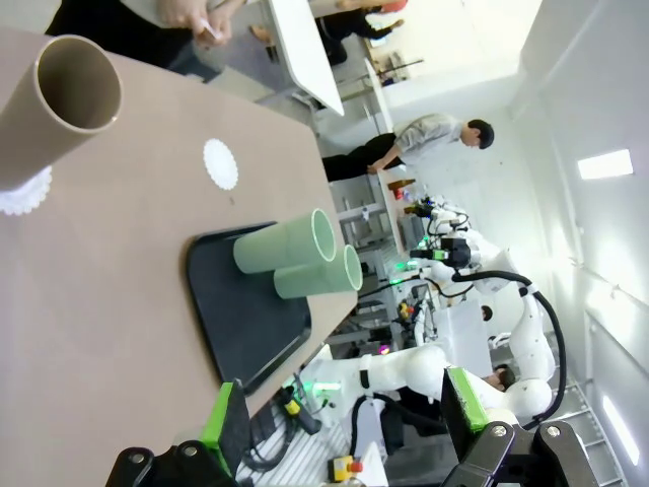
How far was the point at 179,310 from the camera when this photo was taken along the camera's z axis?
0.474m

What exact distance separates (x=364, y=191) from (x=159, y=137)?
3.870 m

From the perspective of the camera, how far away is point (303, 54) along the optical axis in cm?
133.9

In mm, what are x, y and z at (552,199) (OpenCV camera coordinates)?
(2727, -597, 3785)

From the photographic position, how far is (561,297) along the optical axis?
3956 millimetres

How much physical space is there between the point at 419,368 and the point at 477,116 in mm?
4134

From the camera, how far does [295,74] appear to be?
1.194m

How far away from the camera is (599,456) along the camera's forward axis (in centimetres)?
239.8

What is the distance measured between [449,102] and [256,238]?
3.874m

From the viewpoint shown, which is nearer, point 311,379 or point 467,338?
point 311,379

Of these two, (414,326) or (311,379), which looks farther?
(414,326)

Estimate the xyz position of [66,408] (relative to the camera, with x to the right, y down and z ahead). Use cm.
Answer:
(-25.4, 15.7, 27.9)

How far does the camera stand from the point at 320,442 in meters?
1.031

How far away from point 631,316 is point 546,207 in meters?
2.022

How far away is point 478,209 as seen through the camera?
15.420ft

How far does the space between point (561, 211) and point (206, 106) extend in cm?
422.0

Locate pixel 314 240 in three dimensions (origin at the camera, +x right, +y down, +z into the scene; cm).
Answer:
(-1.2, -1.3, 55.3)

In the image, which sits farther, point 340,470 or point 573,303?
point 573,303

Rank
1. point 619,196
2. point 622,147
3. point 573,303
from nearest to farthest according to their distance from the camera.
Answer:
point 622,147 < point 619,196 < point 573,303

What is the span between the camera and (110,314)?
1.199 ft

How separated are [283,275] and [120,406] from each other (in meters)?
0.422

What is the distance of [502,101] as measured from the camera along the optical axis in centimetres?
391.2

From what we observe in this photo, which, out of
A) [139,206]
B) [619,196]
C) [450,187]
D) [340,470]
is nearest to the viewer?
[139,206]
